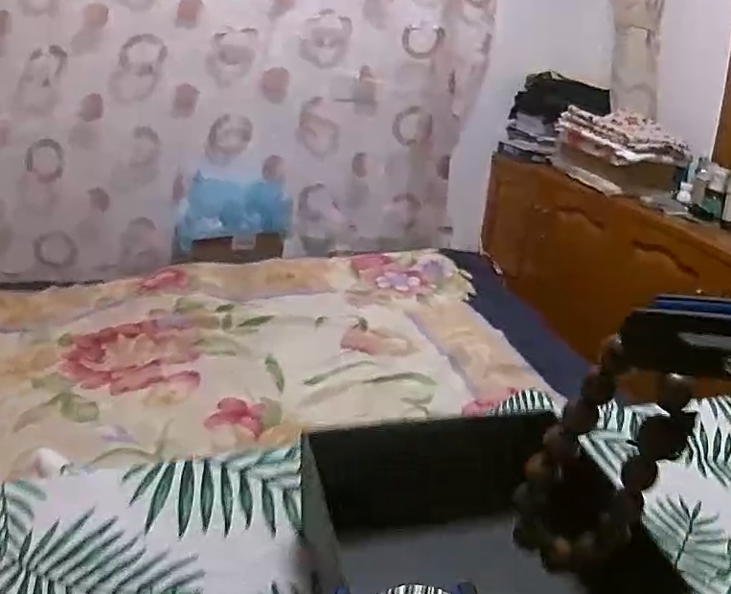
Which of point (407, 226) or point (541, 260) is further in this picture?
point (407, 226)

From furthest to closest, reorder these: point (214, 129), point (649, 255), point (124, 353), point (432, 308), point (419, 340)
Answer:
point (214, 129) > point (649, 255) > point (432, 308) > point (419, 340) > point (124, 353)

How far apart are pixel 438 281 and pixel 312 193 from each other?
82.9 centimetres

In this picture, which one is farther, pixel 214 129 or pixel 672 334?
pixel 214 129

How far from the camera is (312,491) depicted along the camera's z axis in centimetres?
22.8

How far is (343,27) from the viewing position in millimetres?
1913

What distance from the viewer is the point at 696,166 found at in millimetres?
1735

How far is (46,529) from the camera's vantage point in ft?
0.831

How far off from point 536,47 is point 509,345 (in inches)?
59.63

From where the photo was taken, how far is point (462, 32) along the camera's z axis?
6.627 ft

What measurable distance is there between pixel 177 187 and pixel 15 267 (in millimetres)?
628

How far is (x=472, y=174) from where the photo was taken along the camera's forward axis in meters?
2.284

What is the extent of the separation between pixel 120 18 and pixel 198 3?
256mm

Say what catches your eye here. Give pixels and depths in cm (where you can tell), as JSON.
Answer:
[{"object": "black jewelry tray", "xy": [402, 465], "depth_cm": 26.6}, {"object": "floral bedspread", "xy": [211, 359], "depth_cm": 101.4}, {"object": "bead bracelet", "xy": [580, 484]}, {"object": "wooden cabinet", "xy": [642, 263], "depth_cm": 154.4}]

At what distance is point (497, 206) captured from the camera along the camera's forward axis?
2.263m

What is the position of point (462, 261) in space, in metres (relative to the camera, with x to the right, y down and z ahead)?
(0.250, -0.098, 1.539)

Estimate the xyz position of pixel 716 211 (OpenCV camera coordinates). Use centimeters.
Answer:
(106.7, -33.2, 160.7)

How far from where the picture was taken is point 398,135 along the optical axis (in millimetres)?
2094
